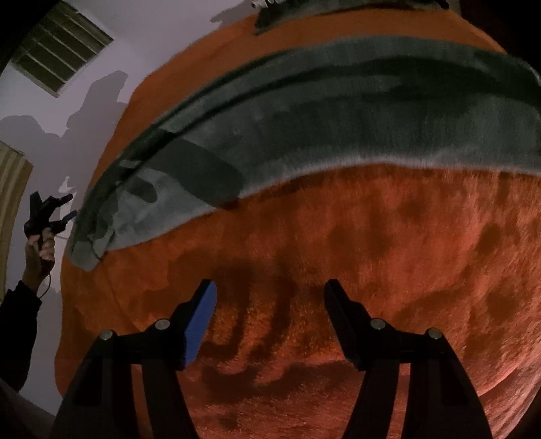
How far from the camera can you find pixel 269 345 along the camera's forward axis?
12.3 centimetres

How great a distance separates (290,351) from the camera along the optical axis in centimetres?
11.7

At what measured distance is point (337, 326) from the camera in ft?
0.276

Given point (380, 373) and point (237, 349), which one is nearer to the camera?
point (380, 373)

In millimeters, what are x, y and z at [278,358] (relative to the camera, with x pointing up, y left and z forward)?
(-87, -6, 118)

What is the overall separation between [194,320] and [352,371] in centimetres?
9.4

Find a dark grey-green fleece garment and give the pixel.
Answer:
(338, 128)

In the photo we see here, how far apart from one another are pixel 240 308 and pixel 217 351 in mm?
43

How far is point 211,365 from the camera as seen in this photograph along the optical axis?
13.7 centimetres

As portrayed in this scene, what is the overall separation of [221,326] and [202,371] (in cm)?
5.1

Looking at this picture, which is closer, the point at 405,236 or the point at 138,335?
the point at 138,335

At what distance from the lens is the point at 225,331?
0.460 ft

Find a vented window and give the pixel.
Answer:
(60,57)

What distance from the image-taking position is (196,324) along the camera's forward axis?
0.086 metres

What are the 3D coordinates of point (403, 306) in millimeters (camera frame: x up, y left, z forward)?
(-45, -77, 96)

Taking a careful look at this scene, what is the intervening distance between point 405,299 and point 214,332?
0.137 meters

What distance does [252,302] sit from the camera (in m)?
0.138

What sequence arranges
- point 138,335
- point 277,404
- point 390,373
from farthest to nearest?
1. point 277,404
2. point 138,335
3. point 390,373

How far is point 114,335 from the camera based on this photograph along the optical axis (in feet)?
0.205
